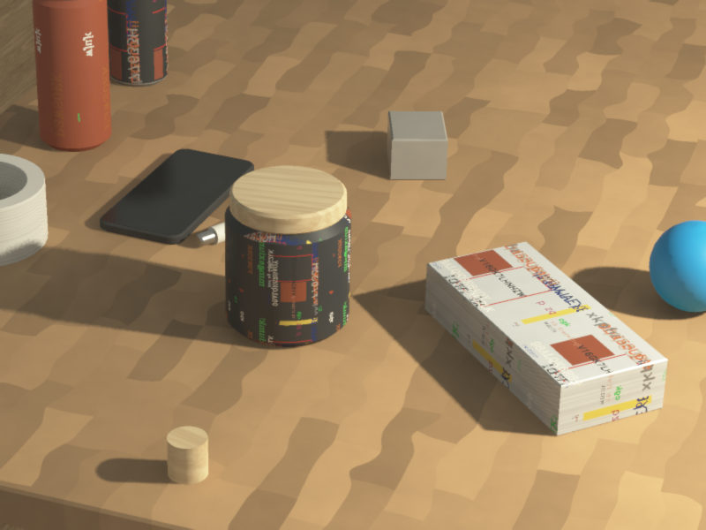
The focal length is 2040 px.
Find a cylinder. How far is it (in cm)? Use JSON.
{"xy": [187, 455], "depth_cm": 128.4}
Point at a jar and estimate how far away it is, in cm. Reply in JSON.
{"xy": [288, 256], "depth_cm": 140.4}
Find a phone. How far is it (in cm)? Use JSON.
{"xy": [176, 196], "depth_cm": 163.2}
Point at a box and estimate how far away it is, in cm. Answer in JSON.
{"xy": [545, 337], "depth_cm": 138.7}
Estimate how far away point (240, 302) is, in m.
1.44
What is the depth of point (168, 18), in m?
1.99
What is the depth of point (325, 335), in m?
1.45
